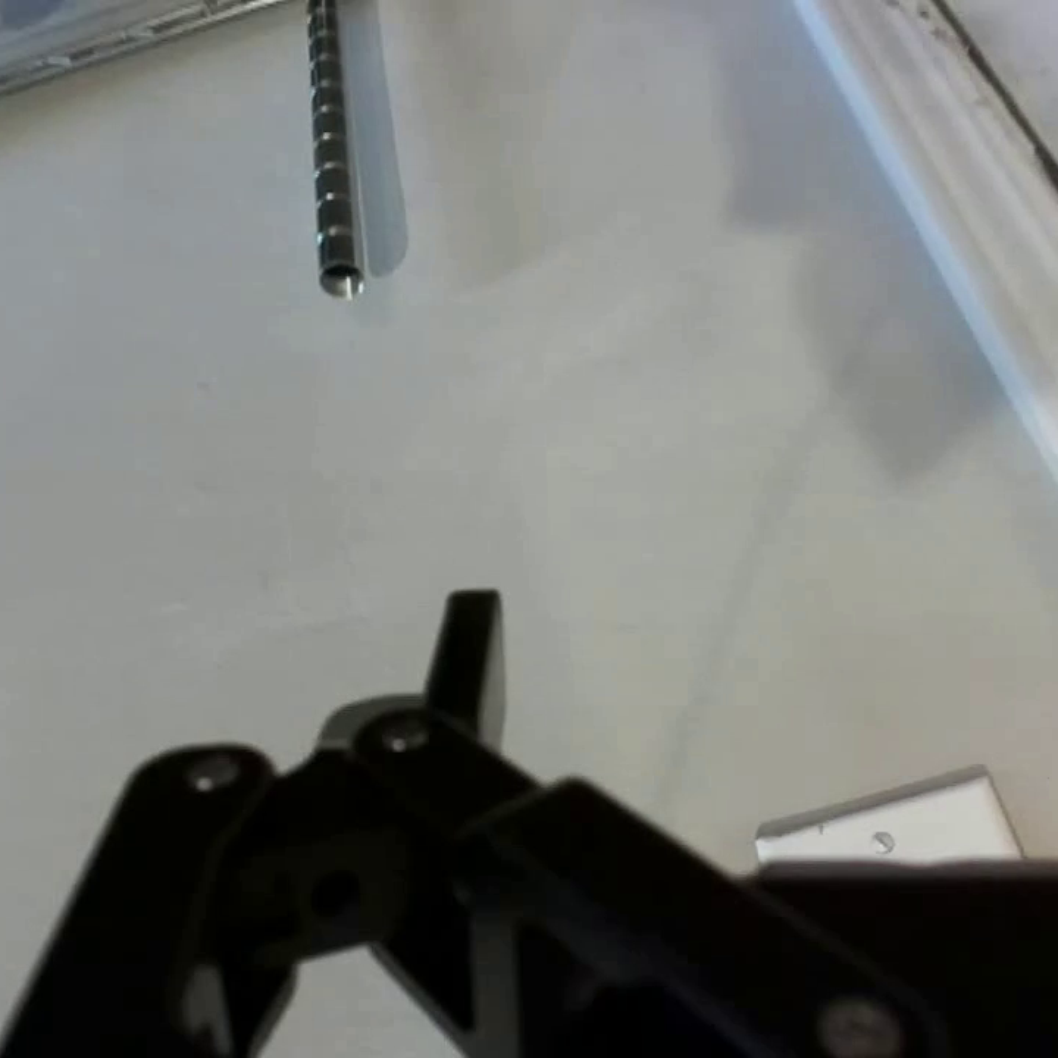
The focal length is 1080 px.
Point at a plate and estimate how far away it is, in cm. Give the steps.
Position in the image: (904, 826)
Endpoints: (765, 824), (1006, 813)
Apparent span = sqrt((1006 - 765)^2 + (824 - 813)^2) = 241 px
Real span ≈ 7.9 cm
Depth = focal length * real span / apparent span = 1080 * 7.9 / 241 = 35.4 cm
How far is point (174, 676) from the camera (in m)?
0.470
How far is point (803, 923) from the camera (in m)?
0.079
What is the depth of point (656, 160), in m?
0.575
